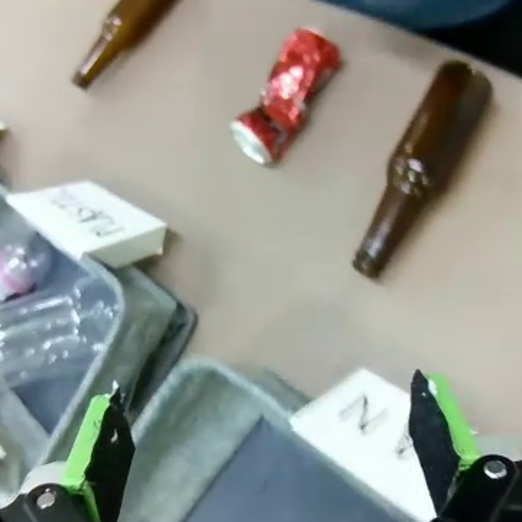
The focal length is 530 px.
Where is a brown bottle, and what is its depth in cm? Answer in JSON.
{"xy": [428, 153], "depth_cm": 39.0}
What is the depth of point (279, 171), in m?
0.486
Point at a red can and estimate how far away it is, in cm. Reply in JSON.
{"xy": [265, 129], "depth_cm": 46.0}
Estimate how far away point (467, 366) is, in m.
0.374
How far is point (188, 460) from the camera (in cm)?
40.5
